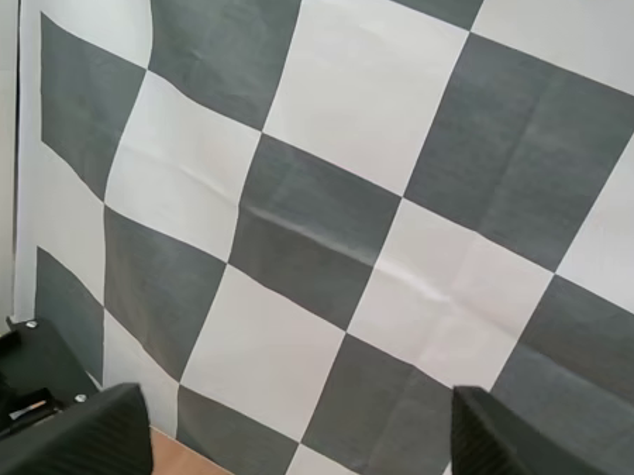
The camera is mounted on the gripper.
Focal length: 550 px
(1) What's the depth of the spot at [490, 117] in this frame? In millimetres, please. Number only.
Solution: 426
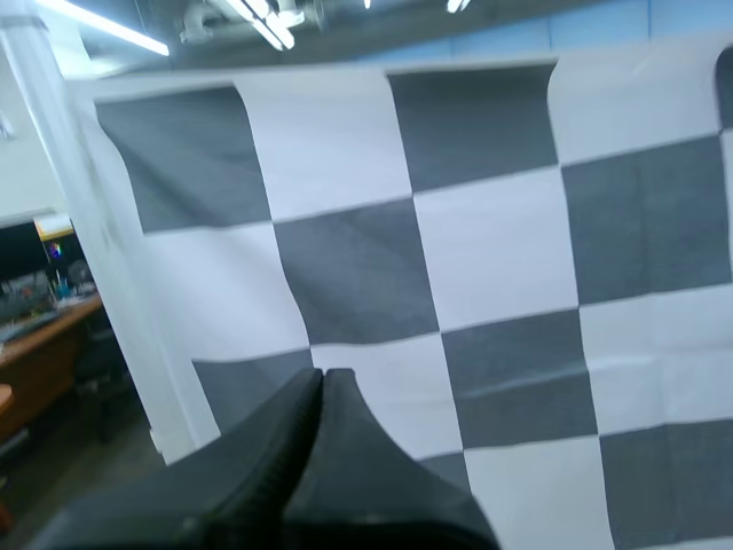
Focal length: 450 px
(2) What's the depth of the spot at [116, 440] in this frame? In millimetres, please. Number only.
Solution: 2894
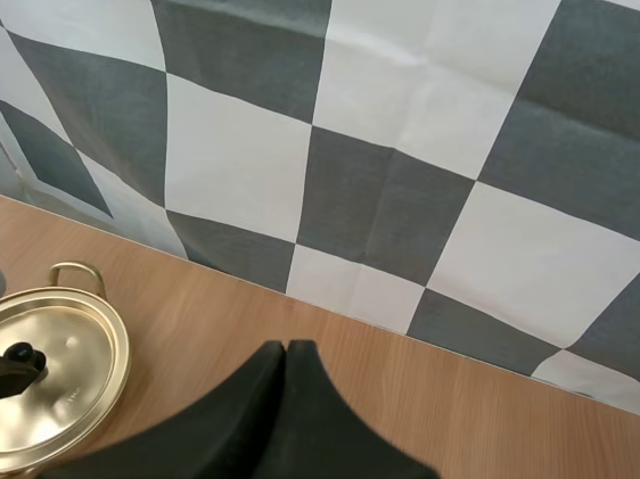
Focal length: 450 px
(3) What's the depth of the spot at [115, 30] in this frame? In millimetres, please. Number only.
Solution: 401
